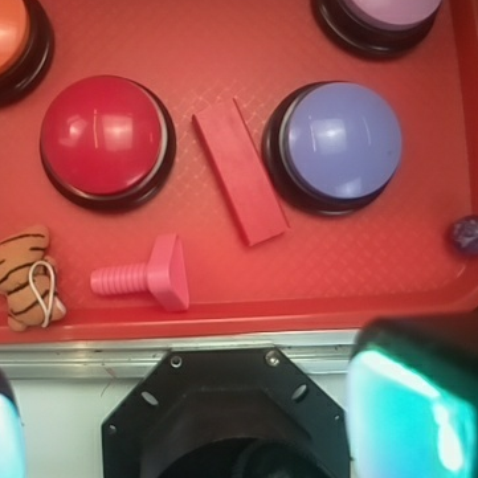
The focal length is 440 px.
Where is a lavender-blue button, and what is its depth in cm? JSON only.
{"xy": [340, 142], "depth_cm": 25.9}
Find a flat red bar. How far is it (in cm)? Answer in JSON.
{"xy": [240, 174], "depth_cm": 27.5}
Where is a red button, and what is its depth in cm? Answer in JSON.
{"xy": [102, 137], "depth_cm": 25.5}
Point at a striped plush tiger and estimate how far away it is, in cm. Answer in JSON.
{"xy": [23, 277], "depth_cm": 25.1}
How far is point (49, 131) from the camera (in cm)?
25.9
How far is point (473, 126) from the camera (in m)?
0.295
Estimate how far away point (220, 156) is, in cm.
27.5
